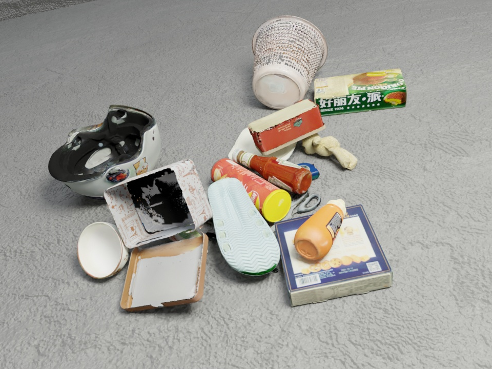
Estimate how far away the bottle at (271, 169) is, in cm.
106.7
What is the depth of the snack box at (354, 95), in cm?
128.8
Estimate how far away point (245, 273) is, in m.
0.93
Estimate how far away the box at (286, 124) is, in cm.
112.4
